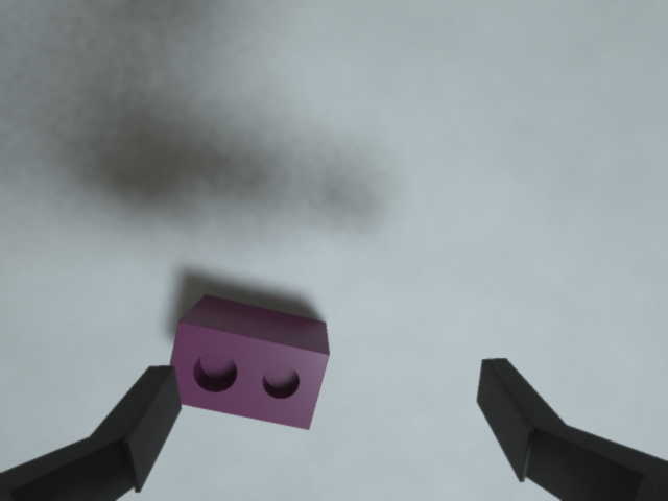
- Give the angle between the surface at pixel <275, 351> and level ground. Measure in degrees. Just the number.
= 0
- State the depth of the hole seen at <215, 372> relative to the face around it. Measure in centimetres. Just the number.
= 1
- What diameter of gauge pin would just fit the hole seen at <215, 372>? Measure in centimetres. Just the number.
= 2
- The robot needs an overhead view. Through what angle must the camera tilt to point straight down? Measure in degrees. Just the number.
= 9
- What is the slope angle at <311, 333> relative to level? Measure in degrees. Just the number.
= 90
